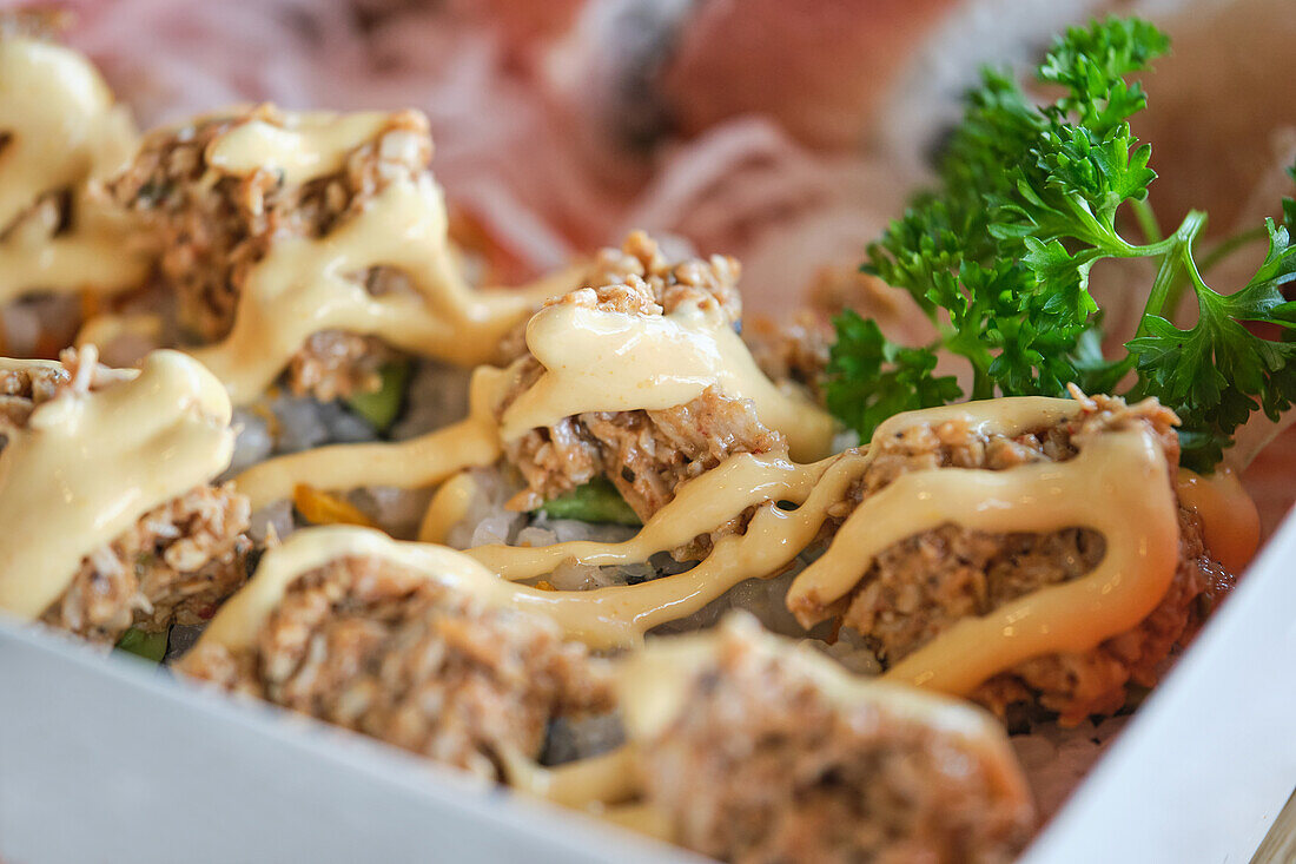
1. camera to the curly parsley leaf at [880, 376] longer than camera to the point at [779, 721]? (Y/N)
Y
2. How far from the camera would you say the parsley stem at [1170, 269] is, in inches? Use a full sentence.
Looking through the camera, the parsley stem at [1170, 269] is about 5 in away.
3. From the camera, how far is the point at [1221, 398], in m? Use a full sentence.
The camera is separated from the point at [1221, 398] by 0.12 m.
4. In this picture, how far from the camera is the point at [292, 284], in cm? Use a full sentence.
The z-distance from the camera to the point at [292, 284] is 14 cm.
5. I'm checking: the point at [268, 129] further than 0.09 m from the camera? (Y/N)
Y
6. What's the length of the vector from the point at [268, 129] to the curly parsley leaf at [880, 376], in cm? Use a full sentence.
The estimated distance from the curly parsley leaf at [880, 376] to the point at [268, 129] is 6 cm.
